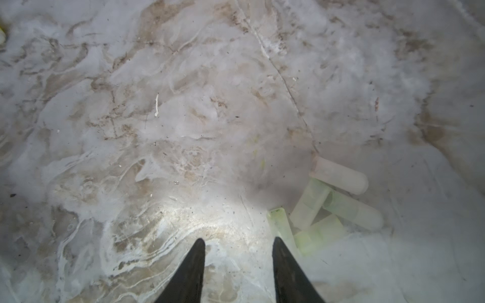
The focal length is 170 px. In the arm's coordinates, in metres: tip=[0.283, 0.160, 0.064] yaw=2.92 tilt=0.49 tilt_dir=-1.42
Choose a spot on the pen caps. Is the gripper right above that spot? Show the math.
Pen caps: pixel (352, 209)
Spot straight below the gripper: (248, 212)
Offset right in the picture ≈ 0.076 m
Offset up in the picture ≈ 0.009 m
Picture right, in the arm's axes = (cos(yaw), sin(yaw)) = (cos(2.92), sin(2.92)) = (-0.976, 0.220)
Picture up, in the arm's axes = (-sin(yaw), cos(yaw)) = (-0.220, -0.976)
Move = offset right × picture right + offset up × picture up = 0.076 × (-0.976, 0.220) + 0.009 × (-0.220, -0.976) = (-0.076, 0.008) m
Goal = tip + move = (0.283, 0.160) + (-0.076, 0.008) = (0.207, 0.168) m
Length of the move = √((-0.076)² + 0.008²) = 0.076 m
Lined up (within 0.02 m)? 0.076 ≥ 0.02, so no
